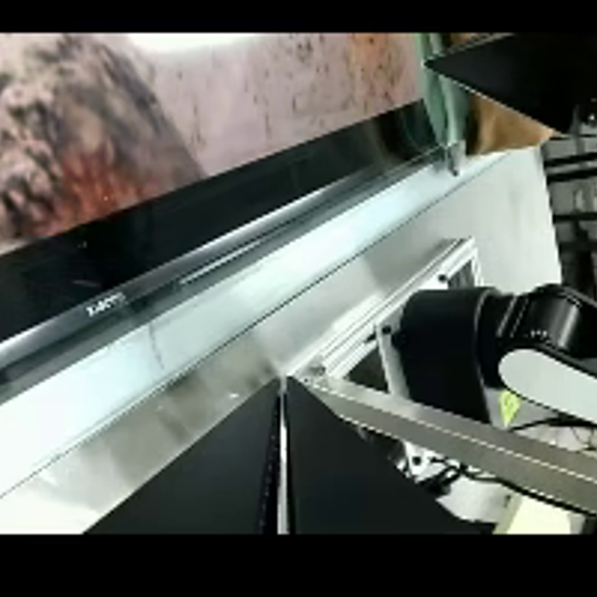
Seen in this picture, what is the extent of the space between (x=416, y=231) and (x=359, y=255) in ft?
0.38

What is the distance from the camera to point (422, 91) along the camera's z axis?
0.74m

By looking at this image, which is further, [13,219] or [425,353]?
[425,353]

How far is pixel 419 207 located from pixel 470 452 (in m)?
0.36

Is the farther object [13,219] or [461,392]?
[461,392]

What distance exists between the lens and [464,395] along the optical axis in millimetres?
616

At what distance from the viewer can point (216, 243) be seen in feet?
1.60

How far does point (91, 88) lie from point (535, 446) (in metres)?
0.32

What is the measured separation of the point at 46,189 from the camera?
0.37 m

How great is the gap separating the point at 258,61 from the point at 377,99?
18.1 cm

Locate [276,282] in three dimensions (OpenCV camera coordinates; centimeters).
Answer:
(-1.7, -1.2, 53.0)

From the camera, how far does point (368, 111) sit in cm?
66.3

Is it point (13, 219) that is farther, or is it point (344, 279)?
point (344, 279)

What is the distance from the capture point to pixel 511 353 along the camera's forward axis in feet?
1.88

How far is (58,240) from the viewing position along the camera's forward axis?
388 millimetres

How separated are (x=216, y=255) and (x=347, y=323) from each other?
0.521 ft

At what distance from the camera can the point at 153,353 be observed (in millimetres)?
432

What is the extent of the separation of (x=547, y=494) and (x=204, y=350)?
222 millimetres

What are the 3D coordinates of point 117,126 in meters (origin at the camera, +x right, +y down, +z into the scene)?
(-0.105, -0.100, 0.412)

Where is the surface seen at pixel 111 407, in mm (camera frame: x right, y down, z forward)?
(-106, 62, 404)

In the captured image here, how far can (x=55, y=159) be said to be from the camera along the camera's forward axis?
377 millimetres
